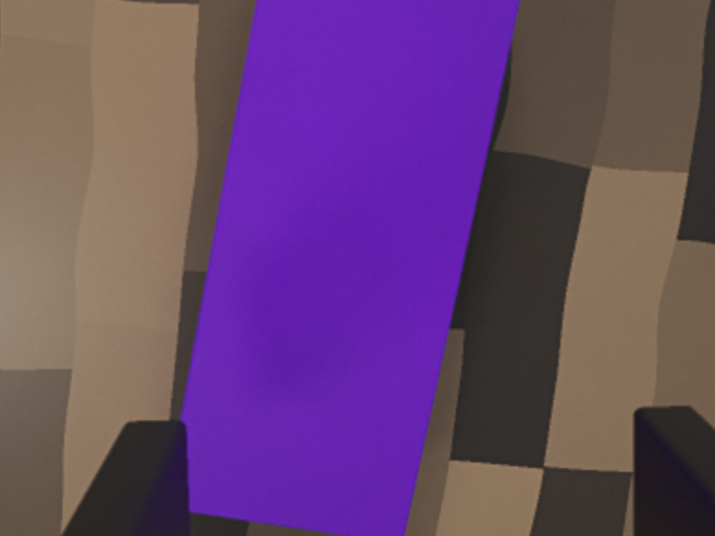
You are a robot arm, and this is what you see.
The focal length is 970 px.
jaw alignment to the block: Left: 0.3 in, then up: 1.5 in.
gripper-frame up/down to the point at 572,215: Up: 1.2 in.
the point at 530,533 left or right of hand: Right.
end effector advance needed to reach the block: 1.3 in.
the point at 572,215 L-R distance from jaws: Right: 1.5 in.
